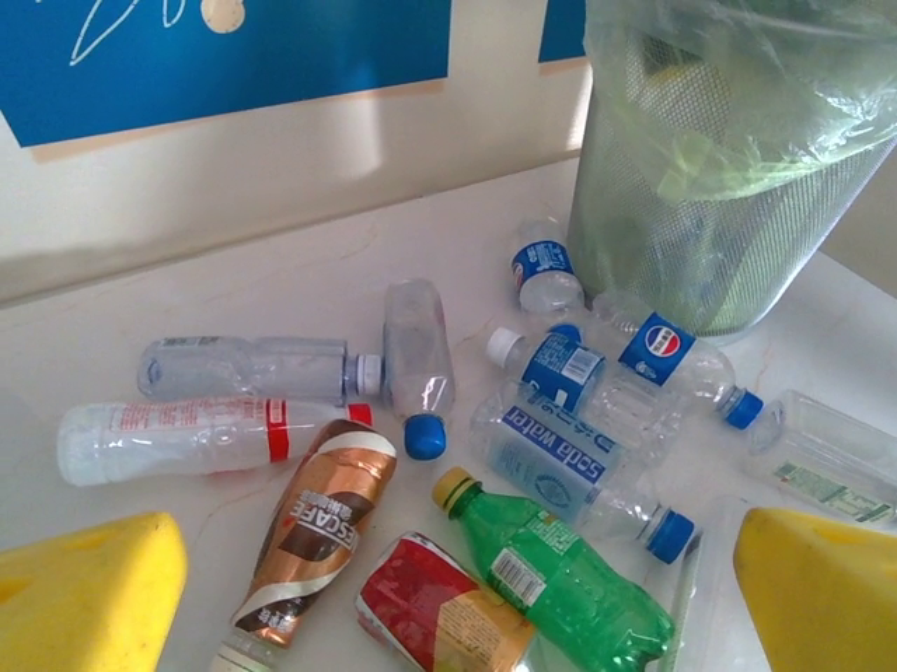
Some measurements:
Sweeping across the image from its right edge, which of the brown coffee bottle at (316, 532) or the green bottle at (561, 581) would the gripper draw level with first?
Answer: the green bottle
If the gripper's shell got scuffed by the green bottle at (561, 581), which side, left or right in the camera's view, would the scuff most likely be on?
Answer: right
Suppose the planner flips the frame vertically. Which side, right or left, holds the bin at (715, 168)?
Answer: right
